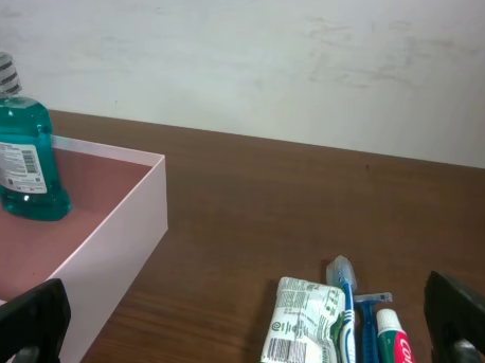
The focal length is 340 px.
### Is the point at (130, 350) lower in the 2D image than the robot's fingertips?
Yes.

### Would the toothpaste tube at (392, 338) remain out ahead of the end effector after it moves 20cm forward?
No.

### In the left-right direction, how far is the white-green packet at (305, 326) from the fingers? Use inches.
2.0in to the right or so.

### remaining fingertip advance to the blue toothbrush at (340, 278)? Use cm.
17.3cm ahead.

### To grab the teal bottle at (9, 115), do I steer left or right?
left

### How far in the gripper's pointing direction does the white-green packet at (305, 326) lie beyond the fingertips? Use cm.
10.6cm.

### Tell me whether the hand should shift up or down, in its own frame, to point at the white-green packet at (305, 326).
It's down.

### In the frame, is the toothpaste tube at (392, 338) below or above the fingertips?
The toothpaste tube at (392, 338) appears below the fingertips in the frame.

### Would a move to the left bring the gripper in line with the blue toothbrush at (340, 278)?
No.

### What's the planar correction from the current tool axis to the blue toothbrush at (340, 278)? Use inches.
You'd move 3.8in to the right and 5.8in down.

